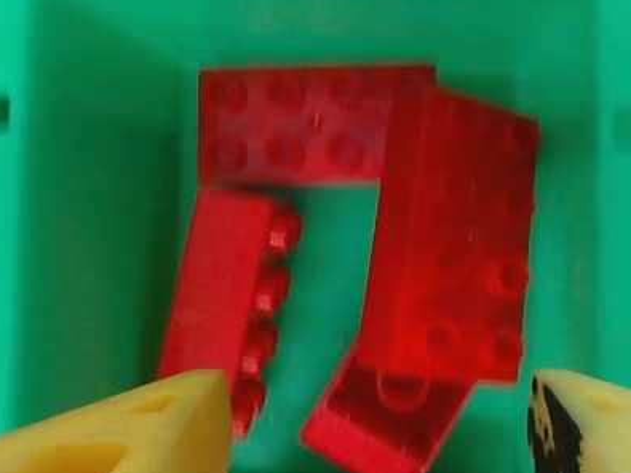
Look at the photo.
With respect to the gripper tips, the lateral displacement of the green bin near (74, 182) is 61 millimetres to the left.
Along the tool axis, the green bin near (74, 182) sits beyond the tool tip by 45 millimetres.
